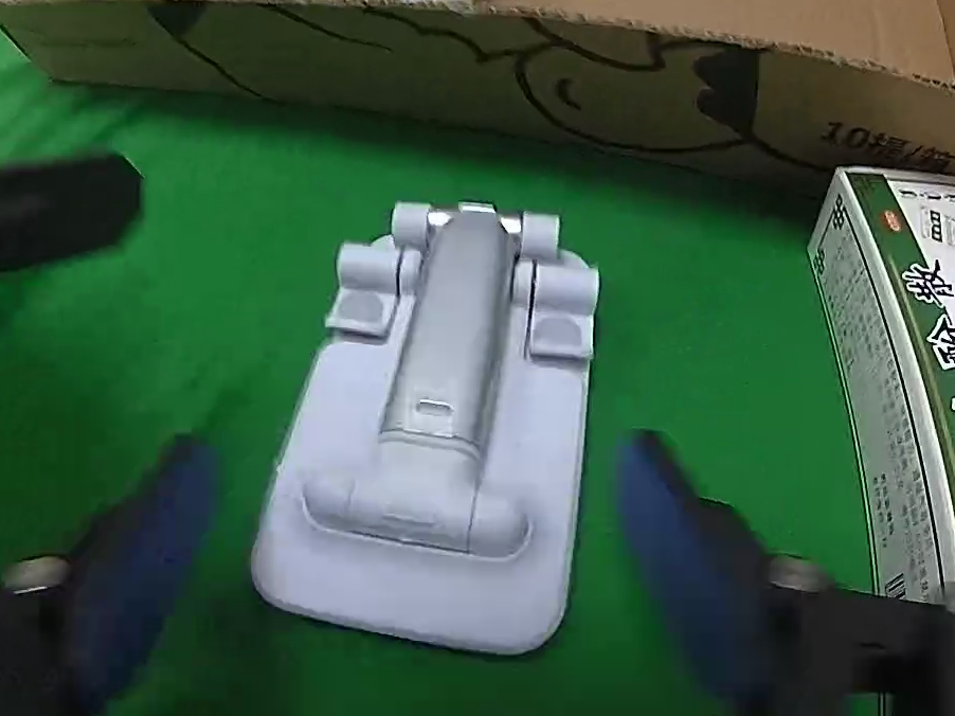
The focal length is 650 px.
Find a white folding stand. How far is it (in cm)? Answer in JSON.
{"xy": [420, 508], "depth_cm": 11.3}
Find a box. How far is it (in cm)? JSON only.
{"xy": [938, 393], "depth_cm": 10.4}
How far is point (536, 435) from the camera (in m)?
0.13
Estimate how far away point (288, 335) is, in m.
0.18
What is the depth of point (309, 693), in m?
0.12
